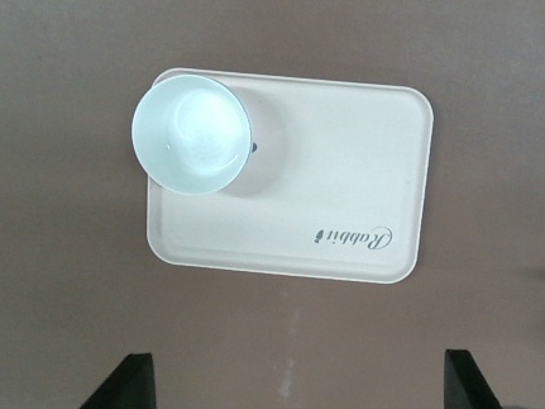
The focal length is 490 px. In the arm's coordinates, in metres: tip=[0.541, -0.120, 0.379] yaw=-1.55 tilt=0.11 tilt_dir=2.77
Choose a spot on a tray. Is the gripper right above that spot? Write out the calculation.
Tray: at (342, 184)
Where the gripper would land: (337, 165)
Error right in the picture: about 0.005 m
Error up in the picture: about -0.021 m
Picture right, in the arm's axes = (cos(yaw), sin(yaw)) = (cos(-1.55), sin(-1.55)) = (0.021, -1.000)
Picture up, in the arm's axes = (-sin(yaw), cos(yaw)) = (1.000, 0.021)
Move = error right * picture right + error up * picture up = 0.005 * (0.021, -1.000) + (-0.021) * (1.000, 0.021) = (-0.021, -0.005) m
Goal = tip + move = (0.541, -0.120) + (-0.021, -0.005) = (0.520, -0.125) m
Distance to move = sqrt((-0.021)^2 + (-0.005)^2) = 0.022 m
Lined up (within 0.02 m)? 0.022 >= 0.02, so no
